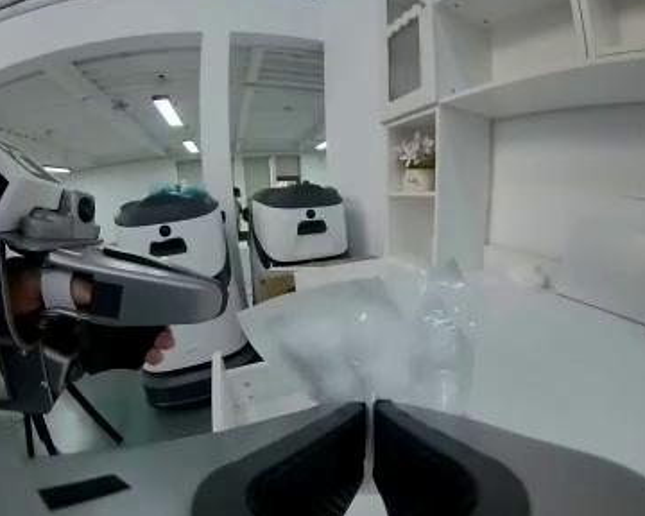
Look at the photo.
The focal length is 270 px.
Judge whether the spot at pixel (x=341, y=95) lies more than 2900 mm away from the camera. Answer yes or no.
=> no
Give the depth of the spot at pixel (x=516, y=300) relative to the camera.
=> ~55.1 cm
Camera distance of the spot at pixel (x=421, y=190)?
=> ~83.8 cm
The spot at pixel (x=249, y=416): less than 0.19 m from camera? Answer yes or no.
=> no
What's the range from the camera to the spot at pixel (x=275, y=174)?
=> ~393.0 cm
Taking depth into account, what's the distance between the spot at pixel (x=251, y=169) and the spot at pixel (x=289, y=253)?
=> ~286.5 cm
